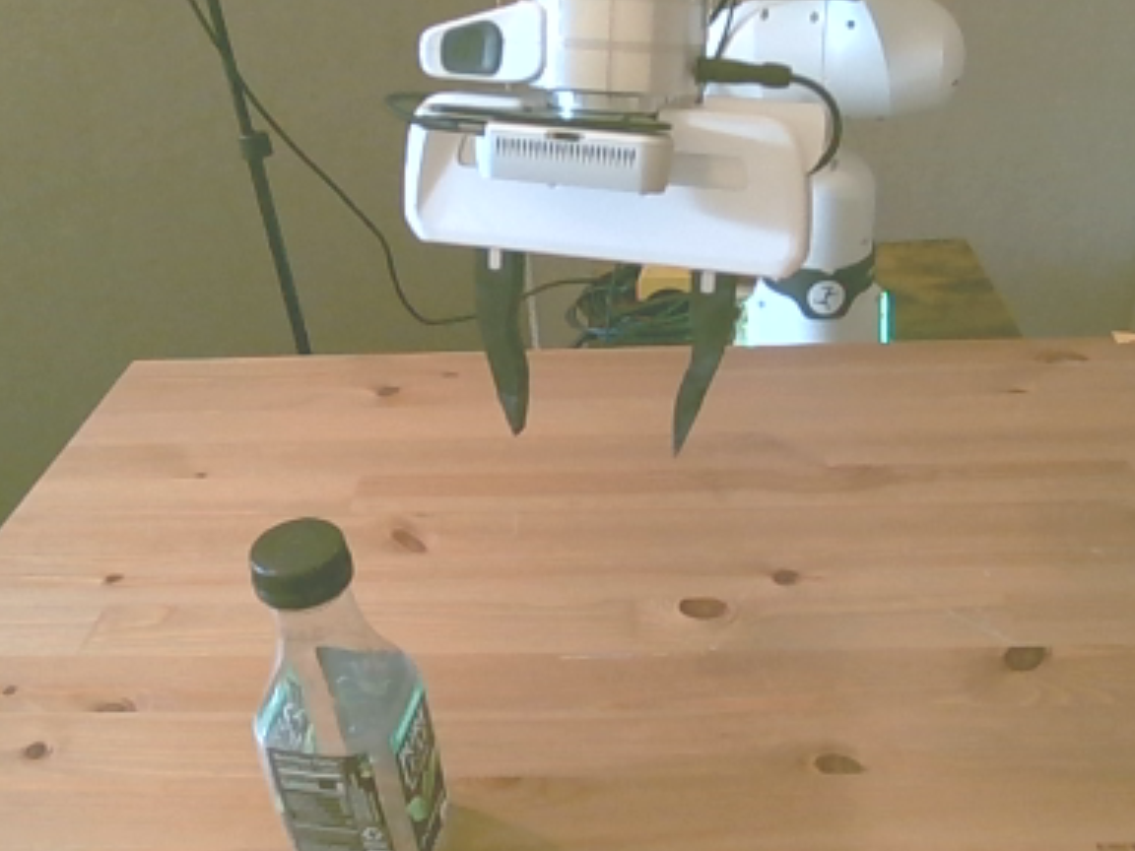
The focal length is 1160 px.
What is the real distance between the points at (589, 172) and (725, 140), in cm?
6.6
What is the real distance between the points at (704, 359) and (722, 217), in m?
0.071
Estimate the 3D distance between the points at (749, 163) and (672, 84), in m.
0.049
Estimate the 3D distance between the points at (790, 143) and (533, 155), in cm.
12.2
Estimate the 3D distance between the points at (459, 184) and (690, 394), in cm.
15.1
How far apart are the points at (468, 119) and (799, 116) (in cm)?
15.4
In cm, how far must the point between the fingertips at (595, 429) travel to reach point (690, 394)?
5.9
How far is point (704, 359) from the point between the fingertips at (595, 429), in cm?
7.5
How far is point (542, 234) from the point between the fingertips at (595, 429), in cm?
10.7
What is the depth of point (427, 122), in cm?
54.3
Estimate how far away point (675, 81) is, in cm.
51.0
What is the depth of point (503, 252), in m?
0.569
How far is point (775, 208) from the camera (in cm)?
52.5
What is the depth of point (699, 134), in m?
0.522
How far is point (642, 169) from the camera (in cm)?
53.6
